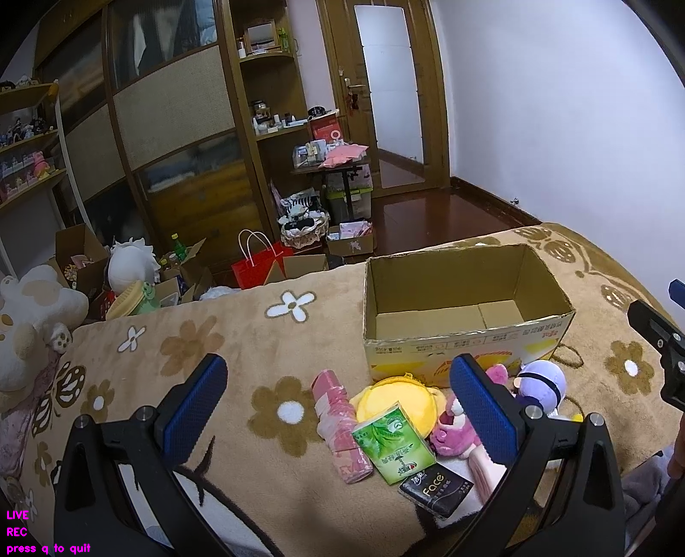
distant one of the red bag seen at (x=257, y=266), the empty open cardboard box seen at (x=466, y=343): The red bag.
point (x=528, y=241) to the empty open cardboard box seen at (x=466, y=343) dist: 43.7 cm.
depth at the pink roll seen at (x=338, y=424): 25.0 cm.
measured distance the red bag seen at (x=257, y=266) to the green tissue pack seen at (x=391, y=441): 83.6 cm.
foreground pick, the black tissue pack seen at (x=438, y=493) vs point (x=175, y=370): The black tissue pack seen at (x=438, y=493).
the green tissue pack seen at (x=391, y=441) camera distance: 20.7 cm.
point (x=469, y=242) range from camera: 52.9 cm.
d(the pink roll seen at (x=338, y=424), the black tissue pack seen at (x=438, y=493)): 13.1 cm.
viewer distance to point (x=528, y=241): 49.7 cm.
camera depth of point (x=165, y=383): 35.5 cm.
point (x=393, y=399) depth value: 25.5 cm.
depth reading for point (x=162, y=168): 113.3 cm.
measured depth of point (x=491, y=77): 114.6 cm.
